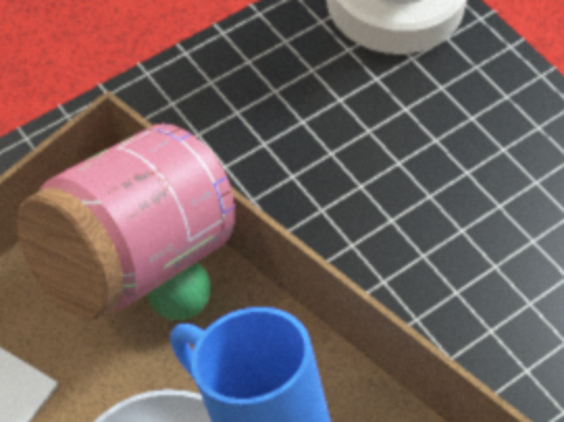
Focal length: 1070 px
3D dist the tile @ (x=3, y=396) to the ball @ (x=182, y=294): 13.3 cm
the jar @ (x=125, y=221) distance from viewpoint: 61.0 cm
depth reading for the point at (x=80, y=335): 71.4 cm
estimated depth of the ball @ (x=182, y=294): 69.0 cm
